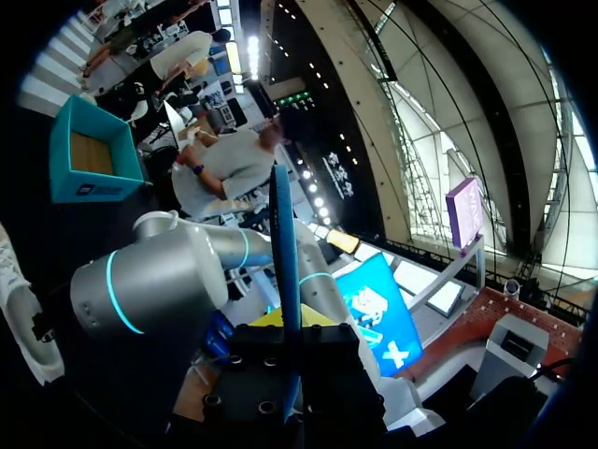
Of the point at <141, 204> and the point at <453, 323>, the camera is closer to the point at <141, 204>.
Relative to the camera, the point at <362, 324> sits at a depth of 4.1 ft.
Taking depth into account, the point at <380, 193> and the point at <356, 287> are 18.0 ft apart.
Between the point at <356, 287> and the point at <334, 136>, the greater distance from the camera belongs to the point at <334, 136>.
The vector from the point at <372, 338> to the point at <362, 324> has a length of 0.5 ft.
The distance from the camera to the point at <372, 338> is 4.0 ft.
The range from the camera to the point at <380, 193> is 19.7 ft.
